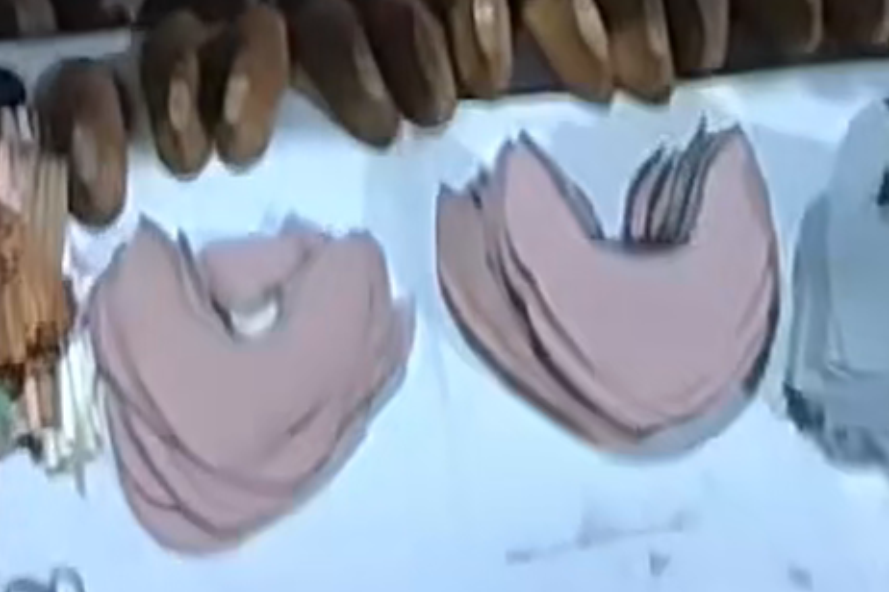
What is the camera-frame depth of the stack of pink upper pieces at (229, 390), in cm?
92.8
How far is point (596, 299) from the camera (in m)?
0.893
